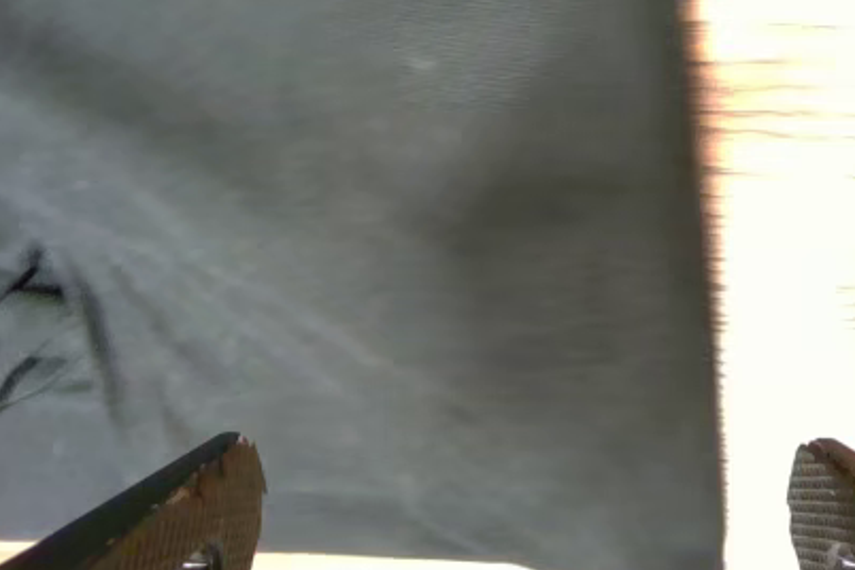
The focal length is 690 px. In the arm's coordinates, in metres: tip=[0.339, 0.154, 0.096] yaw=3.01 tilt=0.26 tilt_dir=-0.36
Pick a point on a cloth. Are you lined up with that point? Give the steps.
Cloth: pixel (277, 200)
Spot straight below the gripper: (619, 216)
Gap right in the picture ≈ -0.107 m
Gap up in the picture ≈ -0.006 m (measured parallel to the ground, though from here the point appears above the landing spot)
Picture right, in the arm's axes = (cos(yaw), sin(yaw)) = (cos(3.01), sin(3.01)) = (-0.991, 0.131)
Picture up, in the arm's axes = (-sin(yaw), cos(yaw)) = (-0.131, -0.991)
Move = gap right × picture right + gap up × picture up = -0.107 × (-0.991, 0.131) + (-0.006) × (-0.131, -0.991) = (0.107, -0.008) m
Target = tip + move = (0.339, 0.154) + (0.107, -0.008) = (0.446, 0.146) m
Length of the move = √(0.107² + (-0.008)²) = 0.107 m
Lined up (within 0.02 m)? 0.107 ≥ 0.02, so no
